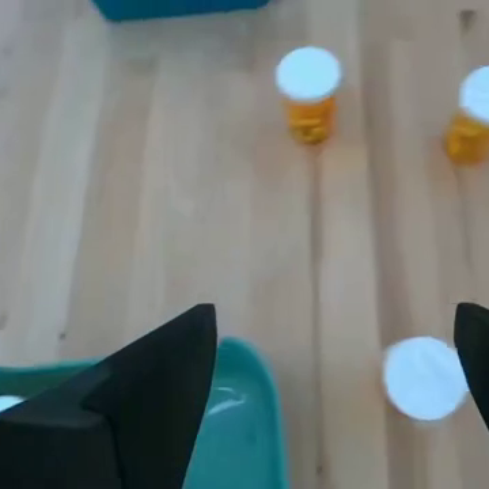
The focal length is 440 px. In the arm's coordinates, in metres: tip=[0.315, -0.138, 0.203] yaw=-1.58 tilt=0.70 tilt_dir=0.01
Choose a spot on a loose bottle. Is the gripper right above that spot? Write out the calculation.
Loose bottle: pixel (424, 378)
Spot straight below the gripper: (320, 381)
Error right in the picture ≈ 0.054 m
Error up in the picture ≈ -0.003 m
Picture right, in the arm's axes = (cos(yaw), sin(yaw)) = (cos(-1.58), sin(-1.58)) = (-0.009, -1.000)
Picture up, in the arm's axes = (-sin(yaw), cos(yaw)) = (1.000, -0.009)
Move = error right × picture right + error up × picture up = 0.054 × (-0.009, -1.000) + (-0.003) × (1.000, -0.009) = (-0.003, -0.054) m
Target = tip + move = (0.315, -0.138) + (-0.003, -0.054) = (0.312, -0.192) m
Distance to move = √((-0.003)² + (-0.054)²) = 0.054 m
Lined up (within 0.02 m)? 0.054 ≥ 0.02, so no
